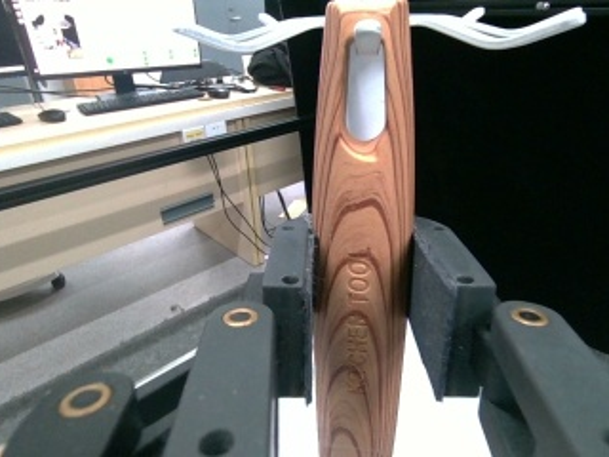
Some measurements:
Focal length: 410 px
- Need depth of the spot at (550, 86) from the camera. Give it in cm.
- 94.3cm from the camera.
- Range to the wooden handle at pixel (362, 237)? Give it in cm.
- I'd say 9.5cm.
- Checking: how far is the spot at (431, 44) from my camera right now? Give it in cm.
- Roughly 113.1cm.
- If I'm looking through this camera, how far away is the spot at (339, 400)? Give it in cm.
- Its depth is about 10.8cm.
- Give me the depth of the spot at (12, 343). Give it in cm.
- Maybe 154.4cm.
